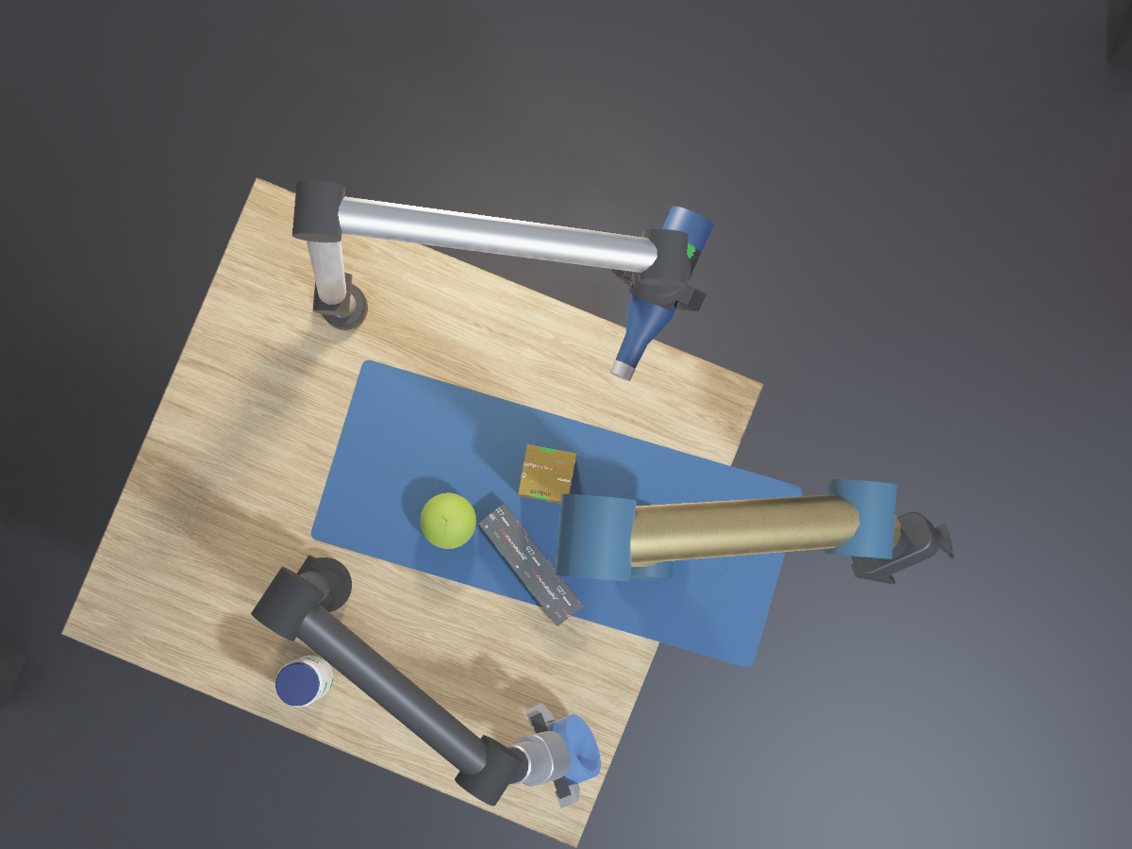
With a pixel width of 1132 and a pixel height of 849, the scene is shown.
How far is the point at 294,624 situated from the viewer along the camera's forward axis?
2146mm

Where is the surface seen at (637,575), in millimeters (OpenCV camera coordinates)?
(105, 222, 2619)

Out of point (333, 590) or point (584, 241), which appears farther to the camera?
point (333, 590)

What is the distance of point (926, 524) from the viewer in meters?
2.221

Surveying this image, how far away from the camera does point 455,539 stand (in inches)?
102.01

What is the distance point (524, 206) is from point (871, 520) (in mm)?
1568

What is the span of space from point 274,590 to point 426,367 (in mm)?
620

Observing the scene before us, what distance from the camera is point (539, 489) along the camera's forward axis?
8.316 ft

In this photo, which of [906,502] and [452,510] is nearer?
[452,510]

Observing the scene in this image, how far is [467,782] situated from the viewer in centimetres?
226.8

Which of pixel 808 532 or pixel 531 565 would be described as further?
pixel 531 565

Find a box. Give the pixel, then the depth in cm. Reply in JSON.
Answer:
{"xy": [546, 474], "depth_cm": 253.6}

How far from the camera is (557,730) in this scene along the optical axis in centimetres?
250.1

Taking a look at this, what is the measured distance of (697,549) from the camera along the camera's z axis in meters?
1.969

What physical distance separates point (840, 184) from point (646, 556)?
5.658ft

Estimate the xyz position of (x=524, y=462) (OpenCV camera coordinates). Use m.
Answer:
(-0.058, 0.054, 2.537)

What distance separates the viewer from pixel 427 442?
2667 mm

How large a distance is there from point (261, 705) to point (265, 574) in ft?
0.630
